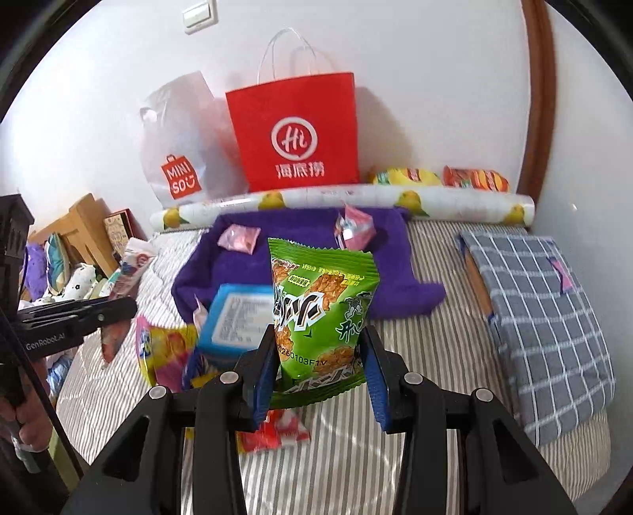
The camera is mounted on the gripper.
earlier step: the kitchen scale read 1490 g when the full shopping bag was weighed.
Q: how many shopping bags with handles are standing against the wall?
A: there are two shopping bags against the wall.
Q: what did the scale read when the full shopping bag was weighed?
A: it read 1490 g.
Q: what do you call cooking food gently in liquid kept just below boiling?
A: simmering
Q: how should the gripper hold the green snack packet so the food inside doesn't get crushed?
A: grip it gently with just enough force to keep it from slipping.
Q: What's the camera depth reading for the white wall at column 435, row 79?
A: 36.0 cm
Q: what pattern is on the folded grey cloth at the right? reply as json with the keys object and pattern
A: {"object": "folded grey cloth", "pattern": "white grid check"}
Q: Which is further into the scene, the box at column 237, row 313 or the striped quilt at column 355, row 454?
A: the box
